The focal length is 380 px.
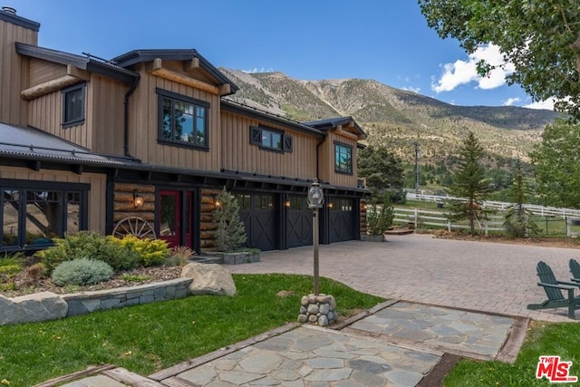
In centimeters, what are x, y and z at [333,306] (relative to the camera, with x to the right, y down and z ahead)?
(66, 171, 575)

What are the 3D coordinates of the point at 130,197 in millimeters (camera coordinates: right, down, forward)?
(-4093, 93, 9789)

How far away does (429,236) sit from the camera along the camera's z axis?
23.4m

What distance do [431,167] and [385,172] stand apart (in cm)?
2713

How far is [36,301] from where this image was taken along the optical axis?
5.03 metres

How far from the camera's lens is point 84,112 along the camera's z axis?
986 centimetres

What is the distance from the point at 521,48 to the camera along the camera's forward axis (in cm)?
862

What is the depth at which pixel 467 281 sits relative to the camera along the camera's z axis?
9023mm

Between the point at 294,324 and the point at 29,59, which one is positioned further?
the point at 29,59

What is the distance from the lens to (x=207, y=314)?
5.61m

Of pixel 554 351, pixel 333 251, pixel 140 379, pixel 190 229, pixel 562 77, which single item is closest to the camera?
pixel 140 379

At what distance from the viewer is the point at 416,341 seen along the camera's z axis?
4.88 m

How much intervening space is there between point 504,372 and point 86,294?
213 inches

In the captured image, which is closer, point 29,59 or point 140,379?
point 140,379

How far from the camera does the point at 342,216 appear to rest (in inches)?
749

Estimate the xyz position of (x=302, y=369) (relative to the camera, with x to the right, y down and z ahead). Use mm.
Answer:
(127, 1820, 3938)

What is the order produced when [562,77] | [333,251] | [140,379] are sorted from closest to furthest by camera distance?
1. [140,379]
2. [562,77]
3. [333,251]

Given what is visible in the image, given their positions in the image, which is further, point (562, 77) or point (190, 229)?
point (190, 229)

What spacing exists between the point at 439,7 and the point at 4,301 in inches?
445

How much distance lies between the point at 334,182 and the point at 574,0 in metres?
12.9

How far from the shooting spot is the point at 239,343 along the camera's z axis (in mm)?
4672

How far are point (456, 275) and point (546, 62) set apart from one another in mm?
5298

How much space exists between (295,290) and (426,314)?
2.43m
